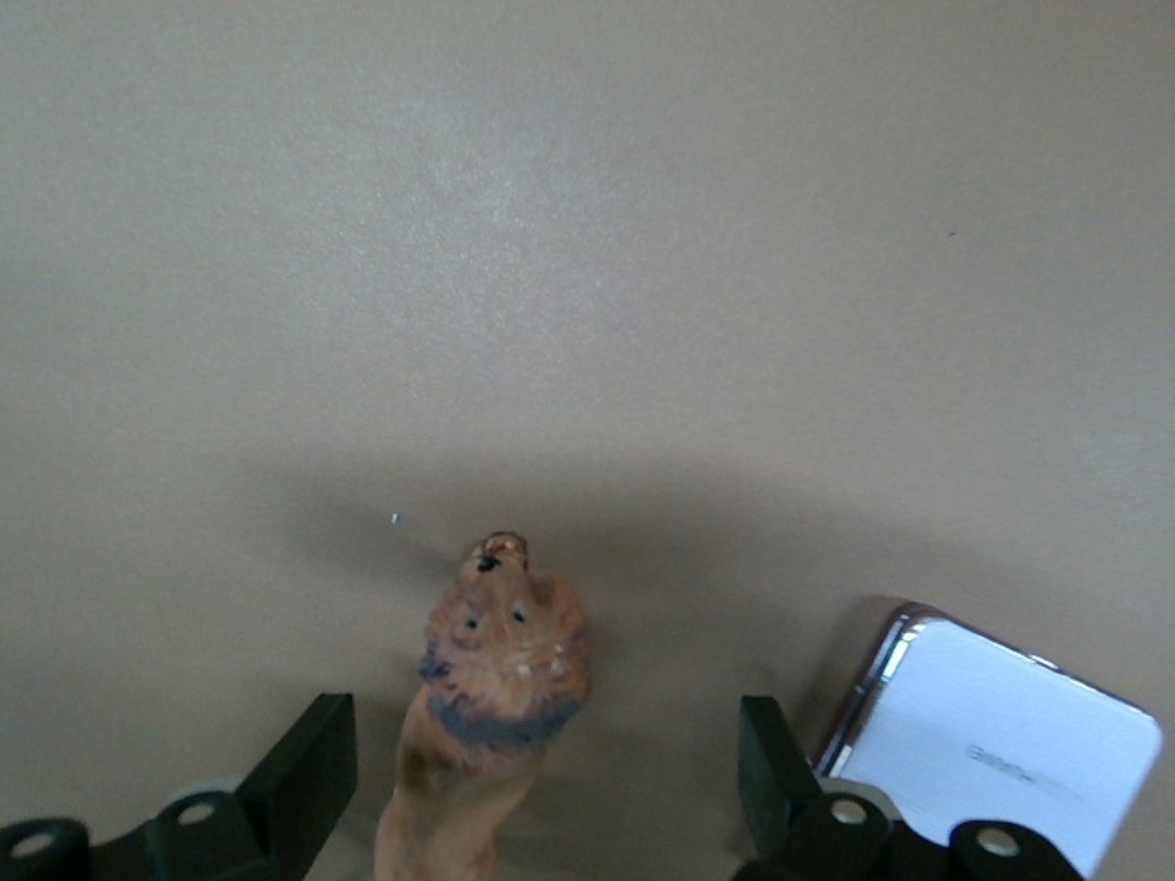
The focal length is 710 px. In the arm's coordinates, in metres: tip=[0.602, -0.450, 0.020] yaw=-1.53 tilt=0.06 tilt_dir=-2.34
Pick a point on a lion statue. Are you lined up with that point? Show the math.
Lion statue: at (487, 689)
Spot straight below the gripper: (548, 717)
Gap right in the image ≈ -0.011 m
Gap up in the image ≈ 0.015 m
Image right, in the arm's axes = (cos(yaw), sin(yaw)) = (cos(-1.53), sin(-1.53)) = (0.041, -0.999)
Image up, in the arm's axes = (-sin(yaw), cos(yaw)) = (0.999, 0.041)
Move = gap right × image right + gap up × image up = -0.011 × (0.041, -0.999) + 0.015 × (0.999, 0.041) = (0.015, 0.012) m
Target = tip + move = (0.602, -0.450) + (0.015, 0.012) = (0.617, -0.438) m
Distance to move = √(0.015² + 0.012²) = 0.019 m
Lined up (within 0.02 m)? 0.019 < 0.02, so yes
